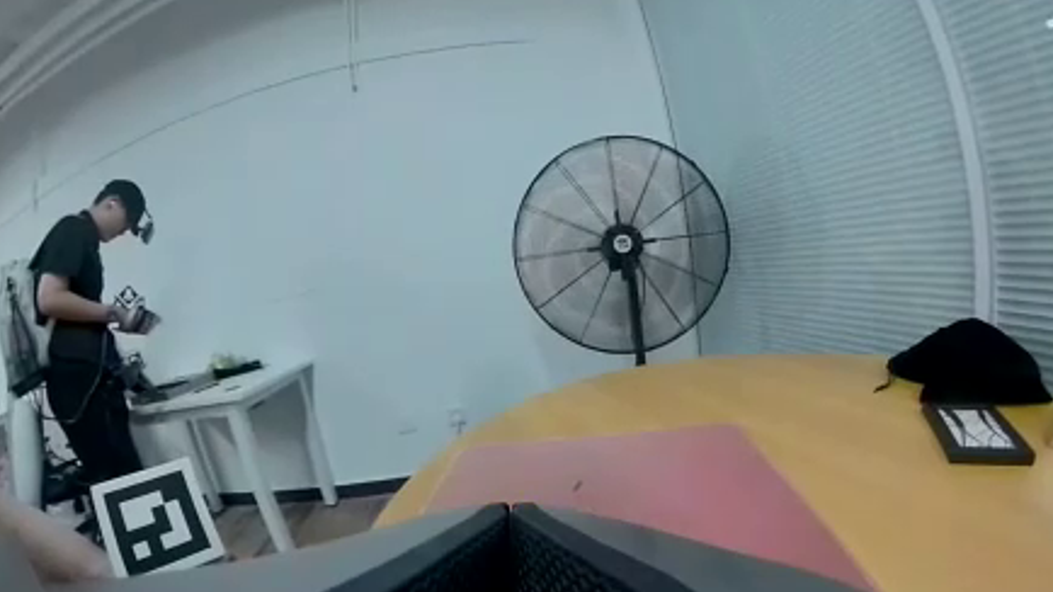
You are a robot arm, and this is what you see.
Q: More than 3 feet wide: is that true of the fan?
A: no
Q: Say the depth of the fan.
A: around 4.0 feet
